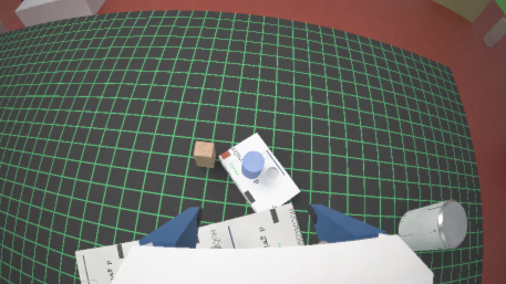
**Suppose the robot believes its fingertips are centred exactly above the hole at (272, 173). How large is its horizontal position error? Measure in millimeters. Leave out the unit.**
98

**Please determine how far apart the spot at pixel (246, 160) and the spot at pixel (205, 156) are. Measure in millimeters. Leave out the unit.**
57

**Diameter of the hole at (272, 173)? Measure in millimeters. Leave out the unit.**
20

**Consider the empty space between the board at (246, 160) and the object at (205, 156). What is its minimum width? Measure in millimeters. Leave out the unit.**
6

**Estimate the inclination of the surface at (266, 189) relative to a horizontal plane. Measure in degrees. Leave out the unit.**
0

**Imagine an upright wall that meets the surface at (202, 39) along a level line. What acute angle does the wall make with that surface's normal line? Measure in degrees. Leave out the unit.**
0

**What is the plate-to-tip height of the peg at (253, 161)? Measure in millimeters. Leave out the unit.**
38

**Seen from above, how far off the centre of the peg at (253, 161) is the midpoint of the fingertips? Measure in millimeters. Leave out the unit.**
92

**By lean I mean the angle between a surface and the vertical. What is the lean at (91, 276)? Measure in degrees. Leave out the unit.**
90

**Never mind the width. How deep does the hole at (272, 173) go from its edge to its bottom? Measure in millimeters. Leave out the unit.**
9

